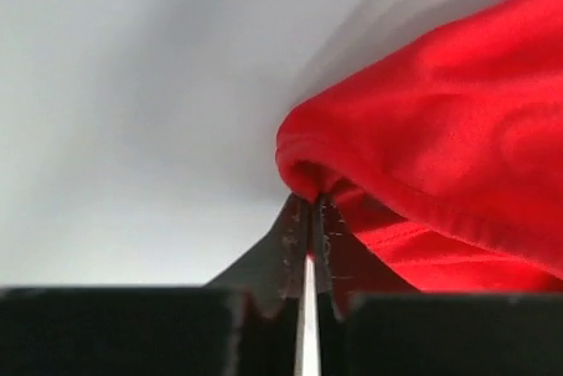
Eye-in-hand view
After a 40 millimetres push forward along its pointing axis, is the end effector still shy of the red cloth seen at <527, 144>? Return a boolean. False
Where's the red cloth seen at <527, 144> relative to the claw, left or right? Right.
